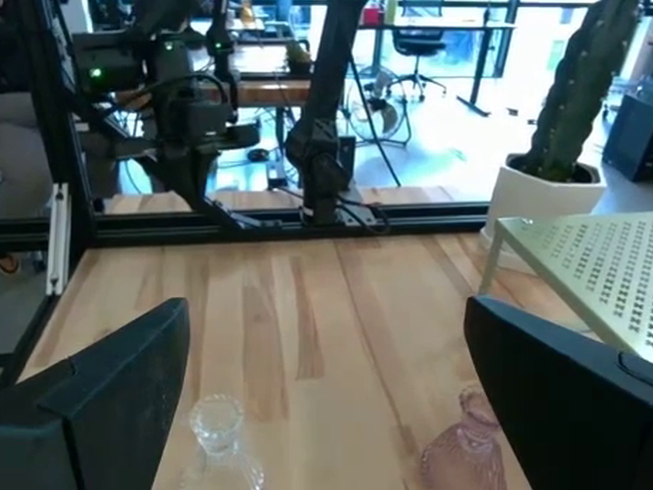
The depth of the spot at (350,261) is 0.680 m.
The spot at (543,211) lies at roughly 0.617 m from the camera.
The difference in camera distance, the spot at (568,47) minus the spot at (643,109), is -2.583 m.
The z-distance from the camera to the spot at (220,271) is 0.641 m.
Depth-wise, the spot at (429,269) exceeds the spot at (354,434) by 0.245 m.
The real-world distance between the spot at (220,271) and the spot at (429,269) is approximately 0.299 m.
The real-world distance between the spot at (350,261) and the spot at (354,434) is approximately 0.295 m.
